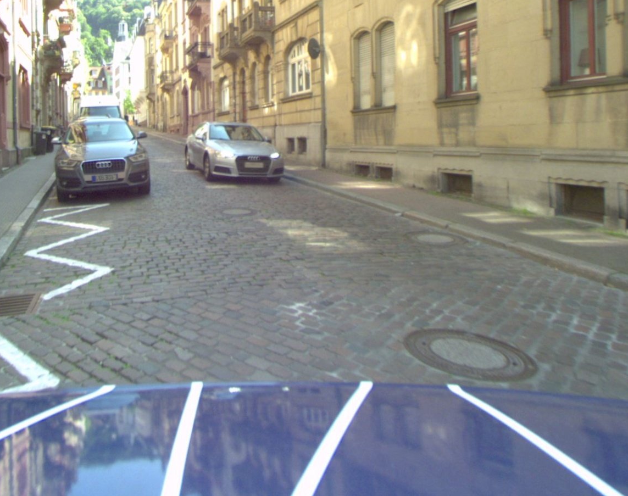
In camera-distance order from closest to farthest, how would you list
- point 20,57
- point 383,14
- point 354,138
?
1. point 383,14
2. point 354,138
3. point 20,57

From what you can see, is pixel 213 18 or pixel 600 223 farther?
pixel 213 18

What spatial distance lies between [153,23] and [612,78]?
51.2 meters

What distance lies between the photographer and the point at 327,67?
45.0 ft

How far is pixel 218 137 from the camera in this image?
1423 cm

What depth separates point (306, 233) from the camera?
7241 mm

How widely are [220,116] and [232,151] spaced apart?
49.8ft

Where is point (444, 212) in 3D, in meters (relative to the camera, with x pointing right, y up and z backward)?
(2.05, 0.64, -9.00)

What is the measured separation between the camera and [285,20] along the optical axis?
16.0 m

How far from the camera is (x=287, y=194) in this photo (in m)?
10.7

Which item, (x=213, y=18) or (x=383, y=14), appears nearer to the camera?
(x=383, y=14)

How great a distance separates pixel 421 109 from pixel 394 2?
2.47 metres

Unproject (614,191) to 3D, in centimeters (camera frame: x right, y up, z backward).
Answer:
(356, 77, -714)

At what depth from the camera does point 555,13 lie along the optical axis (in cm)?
744

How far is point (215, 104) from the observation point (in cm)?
2637

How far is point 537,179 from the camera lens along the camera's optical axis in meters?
8.13

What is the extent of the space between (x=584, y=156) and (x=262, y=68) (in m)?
13.8

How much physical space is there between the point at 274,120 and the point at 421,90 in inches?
348

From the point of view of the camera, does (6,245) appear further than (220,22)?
No

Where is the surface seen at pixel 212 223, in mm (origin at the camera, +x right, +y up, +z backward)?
(-1602, 347, -7862)

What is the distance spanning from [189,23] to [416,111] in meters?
25.6

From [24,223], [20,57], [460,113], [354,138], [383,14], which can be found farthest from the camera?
[20,57]

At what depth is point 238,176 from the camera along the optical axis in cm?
1124
